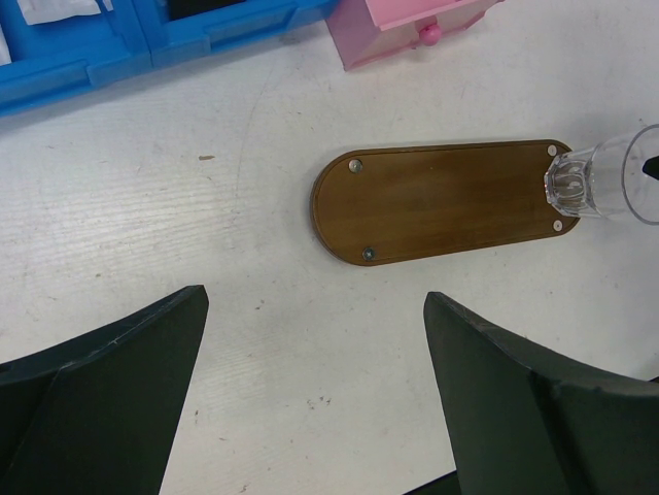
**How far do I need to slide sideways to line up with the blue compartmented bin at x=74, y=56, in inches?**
It's 6.2 in to the left.

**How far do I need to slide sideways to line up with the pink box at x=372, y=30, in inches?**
It's 1.4 in to the right.

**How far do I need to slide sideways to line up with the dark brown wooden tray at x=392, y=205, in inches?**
It's 2.4 in to the right.

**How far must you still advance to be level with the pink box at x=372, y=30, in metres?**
0.247 m from the fingertips.

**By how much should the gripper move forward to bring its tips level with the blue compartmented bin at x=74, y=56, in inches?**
6.8 in forward.

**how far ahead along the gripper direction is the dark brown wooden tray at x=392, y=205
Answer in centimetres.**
Still 17.7 cm.

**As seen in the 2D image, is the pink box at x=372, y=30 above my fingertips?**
Yes.

